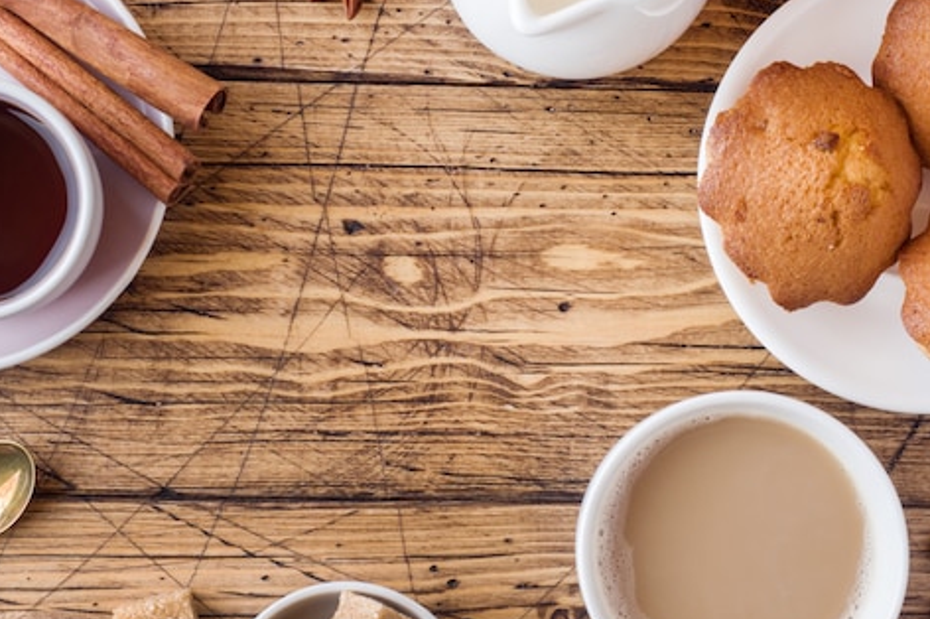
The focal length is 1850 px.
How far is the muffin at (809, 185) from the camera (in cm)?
52.6
